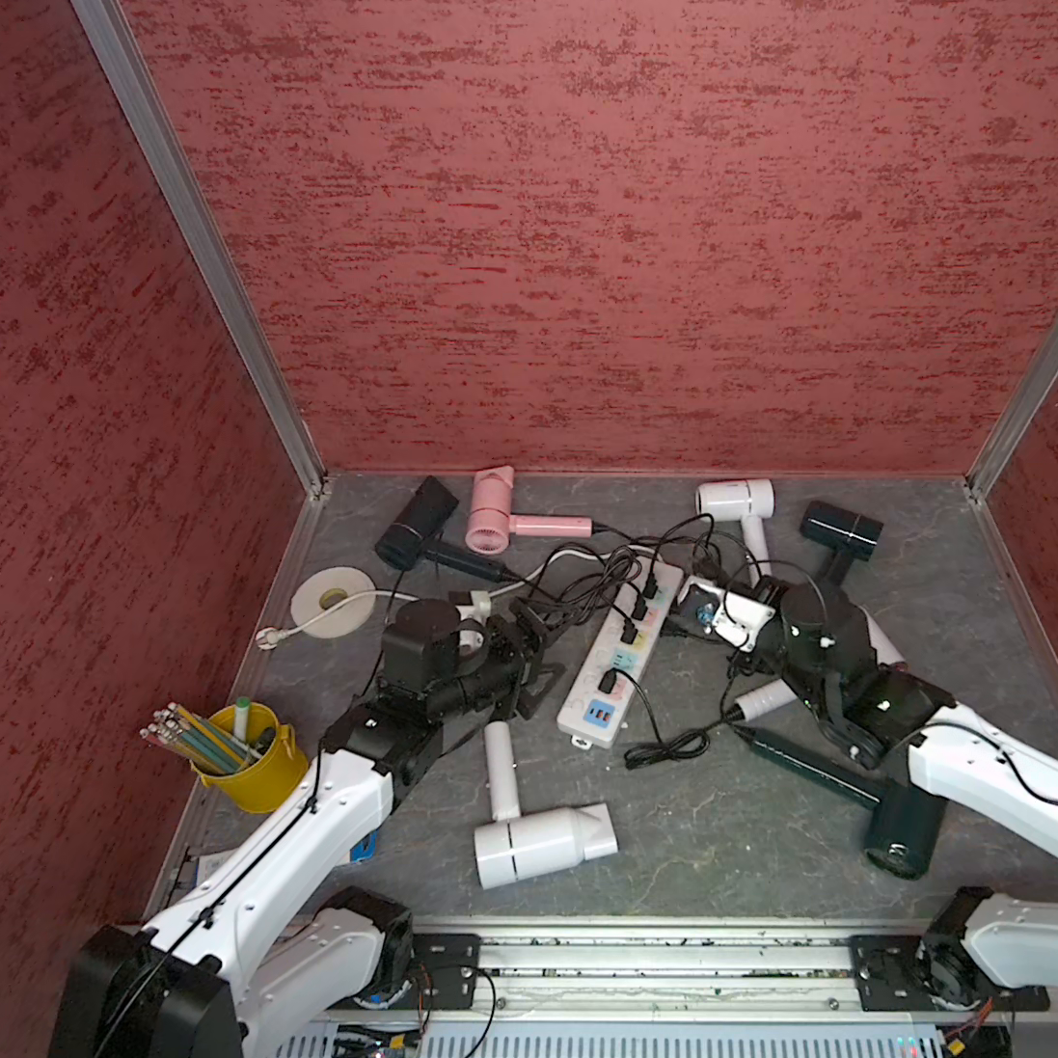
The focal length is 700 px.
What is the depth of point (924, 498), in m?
1.21
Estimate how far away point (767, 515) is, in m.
1.13
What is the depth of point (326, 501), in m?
1.22
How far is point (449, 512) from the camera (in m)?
1.15
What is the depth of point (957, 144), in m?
0.84
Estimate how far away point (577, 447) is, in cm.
123.4
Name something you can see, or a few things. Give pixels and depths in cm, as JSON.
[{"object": "black hair dryer", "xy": [401, 545], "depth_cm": 107.1}]
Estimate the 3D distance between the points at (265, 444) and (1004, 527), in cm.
125.2
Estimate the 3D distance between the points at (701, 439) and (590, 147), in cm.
50.2
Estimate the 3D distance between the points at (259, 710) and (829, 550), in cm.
83.7
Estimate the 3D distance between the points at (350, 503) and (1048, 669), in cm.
114.6
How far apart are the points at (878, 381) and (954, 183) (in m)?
0.30
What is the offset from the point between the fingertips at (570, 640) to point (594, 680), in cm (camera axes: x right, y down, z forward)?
2.2, 7.6, 15.8
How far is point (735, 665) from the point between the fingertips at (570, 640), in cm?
19.0
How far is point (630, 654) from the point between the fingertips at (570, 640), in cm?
20.6
